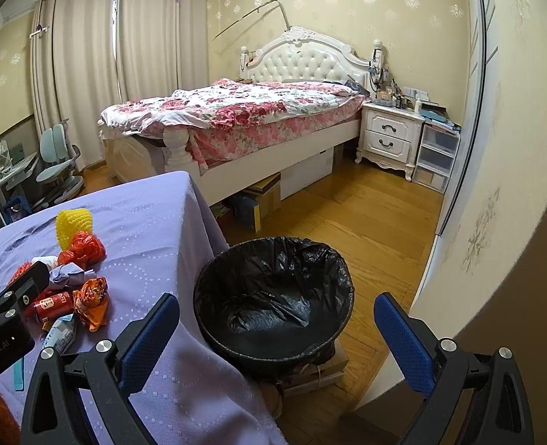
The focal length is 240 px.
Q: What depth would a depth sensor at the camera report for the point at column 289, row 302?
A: 45.3 cm from the camera.
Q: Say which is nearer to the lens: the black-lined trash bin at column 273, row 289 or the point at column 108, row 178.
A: The black-lined trash bin at column 273, row 289 is closest.
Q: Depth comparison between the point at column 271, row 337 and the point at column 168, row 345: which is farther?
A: It's the point at column 271, row 337.
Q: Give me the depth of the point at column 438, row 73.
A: Around 140.0 cm.
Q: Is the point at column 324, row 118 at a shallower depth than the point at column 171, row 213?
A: No
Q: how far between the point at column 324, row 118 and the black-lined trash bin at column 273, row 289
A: That's roughly 126.4 cm.
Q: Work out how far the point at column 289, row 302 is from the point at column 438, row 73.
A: I get 226.3 cm.
